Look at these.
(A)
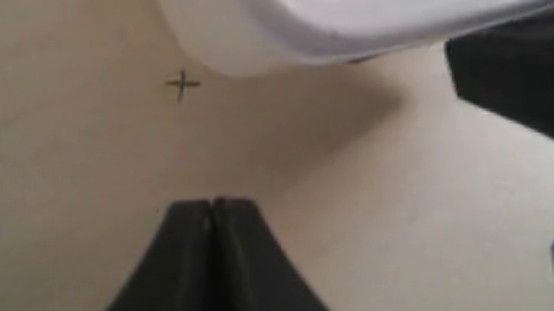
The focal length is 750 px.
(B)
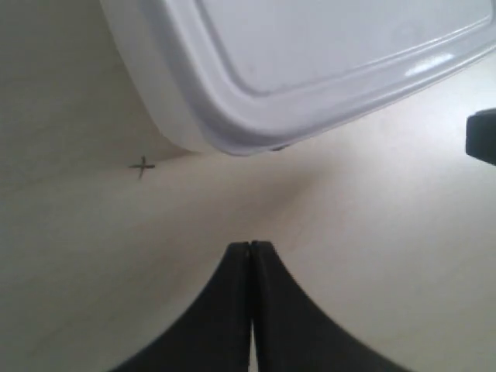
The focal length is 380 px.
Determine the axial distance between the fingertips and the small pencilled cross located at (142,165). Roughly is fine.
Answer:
About 5 cm.
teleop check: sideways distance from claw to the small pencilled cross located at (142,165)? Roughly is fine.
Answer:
5 cm left.
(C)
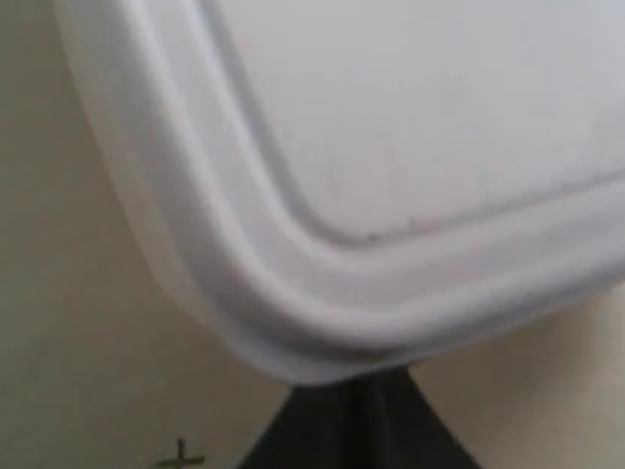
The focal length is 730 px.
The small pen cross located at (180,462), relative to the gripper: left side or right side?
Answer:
Left.
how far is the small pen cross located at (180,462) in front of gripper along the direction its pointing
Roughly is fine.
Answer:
About 2 cm.
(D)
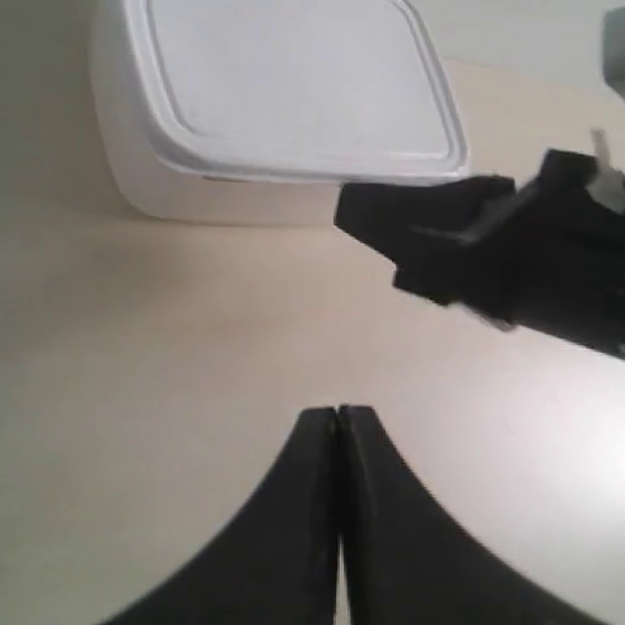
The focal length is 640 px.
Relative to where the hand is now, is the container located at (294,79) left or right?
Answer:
Left.
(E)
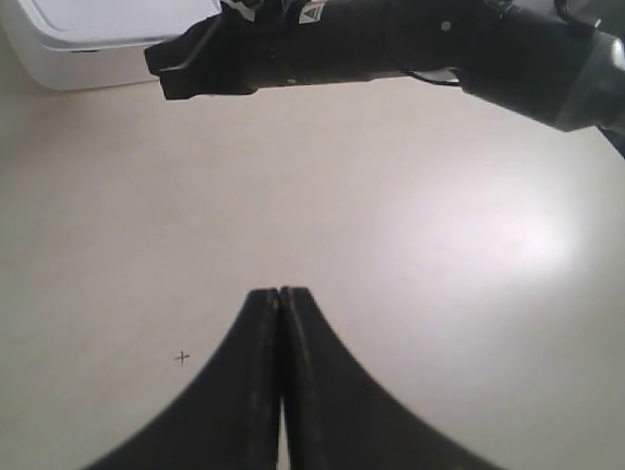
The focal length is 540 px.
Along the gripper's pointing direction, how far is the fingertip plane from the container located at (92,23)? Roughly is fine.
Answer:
About 35 cm.
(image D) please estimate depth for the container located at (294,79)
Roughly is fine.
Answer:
About 31 cm.
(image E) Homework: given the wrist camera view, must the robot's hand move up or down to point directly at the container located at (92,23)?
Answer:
Up.
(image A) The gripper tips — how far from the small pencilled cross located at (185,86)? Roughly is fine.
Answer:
About 10 cm.
